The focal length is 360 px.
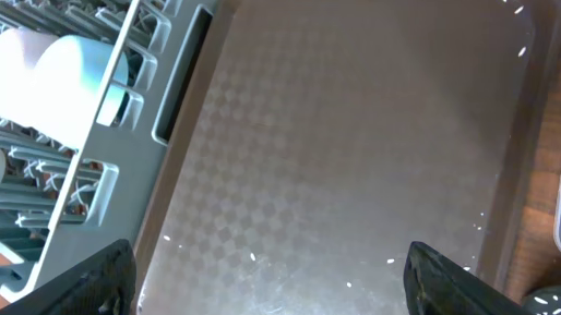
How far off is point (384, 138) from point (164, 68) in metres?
0.219

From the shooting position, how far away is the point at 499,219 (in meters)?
0.248

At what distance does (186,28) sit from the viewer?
0.352 metres

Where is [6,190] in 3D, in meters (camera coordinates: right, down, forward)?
(-0.316, 0.038, 0.393)

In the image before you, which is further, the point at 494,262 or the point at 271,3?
the point at 271,3

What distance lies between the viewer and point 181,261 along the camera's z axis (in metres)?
0.344

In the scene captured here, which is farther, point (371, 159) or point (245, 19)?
point (245, 19)

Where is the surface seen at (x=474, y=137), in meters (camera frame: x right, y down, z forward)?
(0.141, -0.015, 0.263)

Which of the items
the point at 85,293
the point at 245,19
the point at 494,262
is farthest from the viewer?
the point at 245,19

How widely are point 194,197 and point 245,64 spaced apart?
0.143m

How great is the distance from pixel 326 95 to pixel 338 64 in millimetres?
30

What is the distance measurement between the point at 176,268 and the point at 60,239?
10.6 cm

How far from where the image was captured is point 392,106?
29.1 cm

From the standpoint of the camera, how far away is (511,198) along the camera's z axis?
0.247 m

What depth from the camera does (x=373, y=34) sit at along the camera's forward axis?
0.309m

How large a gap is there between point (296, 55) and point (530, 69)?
185 mm

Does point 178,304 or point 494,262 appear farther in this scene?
point 178,304

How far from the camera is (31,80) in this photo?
1.181 ft

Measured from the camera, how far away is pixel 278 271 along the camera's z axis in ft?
0.995

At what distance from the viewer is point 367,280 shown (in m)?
0.274

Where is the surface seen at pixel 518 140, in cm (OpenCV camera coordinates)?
(16.6, -1.2, 25.1)

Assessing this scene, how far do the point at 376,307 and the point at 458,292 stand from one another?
0.715 ft

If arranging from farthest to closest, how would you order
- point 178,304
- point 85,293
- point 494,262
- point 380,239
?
point 178,304, point 380,239, point 494,262, point 85,293
